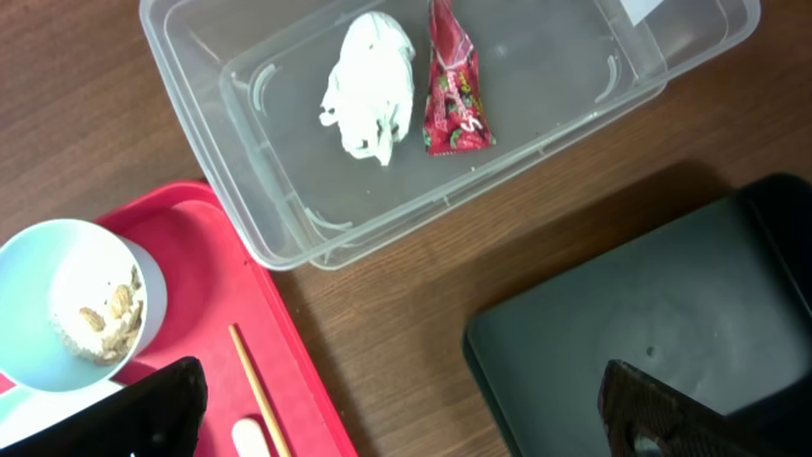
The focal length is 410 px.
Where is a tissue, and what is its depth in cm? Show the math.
Position in the image: (369, 86)
Opposite edges: (331, 73), (413, 99)
Span in pixels = √((413 − 331)² + (99 − 73)²) = 86 px
Actual span ≈ 6.4 cm
Distance from the camera = focal length × actual span ÷ span in pixels = 410 × 6.4 ÷ 86 = 30.5 cm
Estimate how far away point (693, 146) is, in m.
0.326
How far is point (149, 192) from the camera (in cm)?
33.3
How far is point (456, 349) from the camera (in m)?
0.319
